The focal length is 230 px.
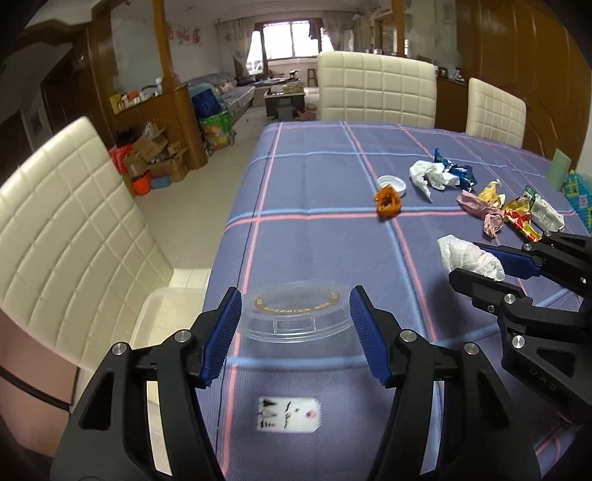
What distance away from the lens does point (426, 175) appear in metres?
0.293

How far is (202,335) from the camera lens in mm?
77

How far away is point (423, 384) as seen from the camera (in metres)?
0.050

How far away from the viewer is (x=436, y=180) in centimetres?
28.4

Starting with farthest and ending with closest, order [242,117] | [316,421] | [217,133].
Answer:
1. [242,117]
2. [217,133]
3. [316,421]

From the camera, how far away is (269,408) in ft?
0.409

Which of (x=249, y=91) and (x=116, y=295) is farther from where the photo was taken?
(x=249, y=91)

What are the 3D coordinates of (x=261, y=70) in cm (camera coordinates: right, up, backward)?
(-85.5, 417.6, -453.1)

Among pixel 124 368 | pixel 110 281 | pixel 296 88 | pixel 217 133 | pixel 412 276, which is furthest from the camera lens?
pixel 296 88

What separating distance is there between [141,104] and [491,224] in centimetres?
250.5

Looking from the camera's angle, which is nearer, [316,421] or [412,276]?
[316,421]

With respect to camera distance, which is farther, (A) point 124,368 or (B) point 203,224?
(B) point 203,224

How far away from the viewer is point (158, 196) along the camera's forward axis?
1807mm

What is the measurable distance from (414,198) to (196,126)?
2.227 m

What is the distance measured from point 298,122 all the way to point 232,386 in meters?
0.555

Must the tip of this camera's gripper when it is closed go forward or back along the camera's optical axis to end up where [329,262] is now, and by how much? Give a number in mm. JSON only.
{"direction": "forward", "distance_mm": 82}

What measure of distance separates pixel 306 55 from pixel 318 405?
6148 mm

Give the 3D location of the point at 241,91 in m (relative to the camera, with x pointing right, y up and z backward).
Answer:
(-1.001, 2.725, -3.562)

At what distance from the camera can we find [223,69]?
4.313 m

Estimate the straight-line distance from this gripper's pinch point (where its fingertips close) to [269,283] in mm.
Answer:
75

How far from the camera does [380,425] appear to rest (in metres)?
0.107

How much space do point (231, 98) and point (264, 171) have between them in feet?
12.249

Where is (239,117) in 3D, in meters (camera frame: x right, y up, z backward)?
(-0.904, 1.957, -3.291)

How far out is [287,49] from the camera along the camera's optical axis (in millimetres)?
4164

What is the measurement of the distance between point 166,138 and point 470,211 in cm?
234.1

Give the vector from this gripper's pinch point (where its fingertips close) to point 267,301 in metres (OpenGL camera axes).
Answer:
(-0.017, -0.004, -0.003)

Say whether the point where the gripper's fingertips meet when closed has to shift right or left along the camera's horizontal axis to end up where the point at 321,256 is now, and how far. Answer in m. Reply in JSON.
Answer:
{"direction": "right", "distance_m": 0.026}
